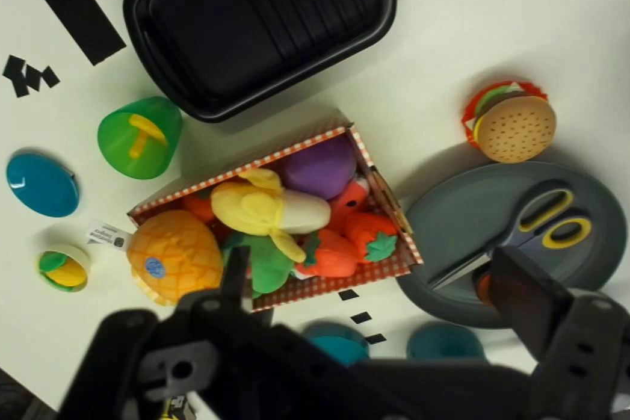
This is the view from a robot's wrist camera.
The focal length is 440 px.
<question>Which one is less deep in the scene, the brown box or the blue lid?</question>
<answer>brown box</answer>
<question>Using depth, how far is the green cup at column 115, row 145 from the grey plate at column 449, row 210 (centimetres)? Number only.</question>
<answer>38.2</answer>
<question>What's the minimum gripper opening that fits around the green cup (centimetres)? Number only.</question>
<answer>8.9</answer>
